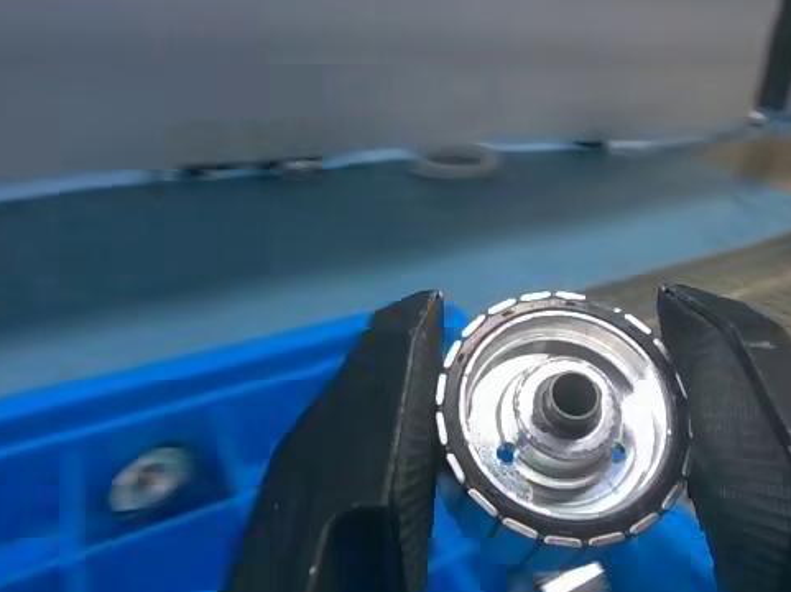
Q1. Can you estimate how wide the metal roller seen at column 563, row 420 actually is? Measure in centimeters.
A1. Just about 3.5 cm.

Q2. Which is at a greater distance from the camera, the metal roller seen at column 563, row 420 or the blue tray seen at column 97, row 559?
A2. I'd go with the blue tray.

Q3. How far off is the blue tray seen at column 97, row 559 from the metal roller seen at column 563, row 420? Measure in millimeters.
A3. Around 198 mm.

